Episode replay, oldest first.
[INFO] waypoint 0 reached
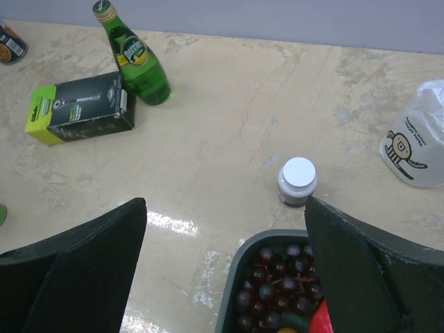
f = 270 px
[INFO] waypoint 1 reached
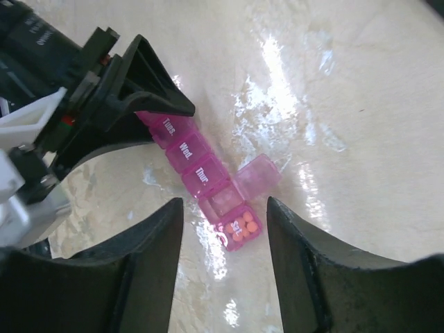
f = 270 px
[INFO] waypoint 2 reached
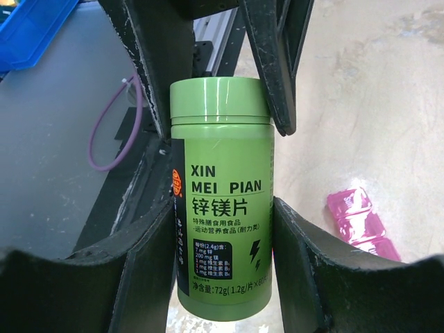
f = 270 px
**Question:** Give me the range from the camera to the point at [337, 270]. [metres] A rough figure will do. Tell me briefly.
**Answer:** 0.06 meters, roughly.

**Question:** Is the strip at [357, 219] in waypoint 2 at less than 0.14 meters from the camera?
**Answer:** no

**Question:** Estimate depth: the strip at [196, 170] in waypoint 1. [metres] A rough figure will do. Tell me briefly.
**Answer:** Looks like 0.26 meters.

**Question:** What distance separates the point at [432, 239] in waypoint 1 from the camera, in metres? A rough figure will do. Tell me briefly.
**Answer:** Roughly 0.23 meters from the viewpoint.

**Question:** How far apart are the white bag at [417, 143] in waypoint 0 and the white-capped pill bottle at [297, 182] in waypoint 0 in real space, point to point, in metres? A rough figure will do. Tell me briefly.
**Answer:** Around 0.15 meters.

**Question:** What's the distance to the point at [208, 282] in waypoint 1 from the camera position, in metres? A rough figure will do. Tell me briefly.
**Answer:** I'd say 0.27 meters.

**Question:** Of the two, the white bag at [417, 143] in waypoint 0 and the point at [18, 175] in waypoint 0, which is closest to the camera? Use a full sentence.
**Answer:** It looks like the white bag at [417, 143] in waypoint 0 is nearer.

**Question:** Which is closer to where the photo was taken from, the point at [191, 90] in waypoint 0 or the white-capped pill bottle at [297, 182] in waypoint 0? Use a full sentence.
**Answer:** It looks like the white-capped pill bottle at [297, 182] in waypoint 0 is nearer.

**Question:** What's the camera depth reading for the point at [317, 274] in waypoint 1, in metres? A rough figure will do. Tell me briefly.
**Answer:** Looks like 0.07 meters.

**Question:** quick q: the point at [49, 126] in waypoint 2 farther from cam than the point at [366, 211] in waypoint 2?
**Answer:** yes

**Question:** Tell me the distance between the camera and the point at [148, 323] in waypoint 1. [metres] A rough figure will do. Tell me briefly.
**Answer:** Somewhere near 0.09 meters.

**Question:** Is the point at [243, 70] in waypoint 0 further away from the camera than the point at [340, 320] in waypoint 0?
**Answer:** yes

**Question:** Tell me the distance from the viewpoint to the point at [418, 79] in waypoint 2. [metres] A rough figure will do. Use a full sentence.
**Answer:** The camera is 0.36 meters from the point at [418, 79] in waypoint 2.

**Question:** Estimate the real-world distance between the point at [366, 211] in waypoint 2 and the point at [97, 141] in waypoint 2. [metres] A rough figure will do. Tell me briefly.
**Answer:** My estimate is 0.40 meters.

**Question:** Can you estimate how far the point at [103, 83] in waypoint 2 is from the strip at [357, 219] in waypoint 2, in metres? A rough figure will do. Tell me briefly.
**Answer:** Straight line: 0.49 meters.

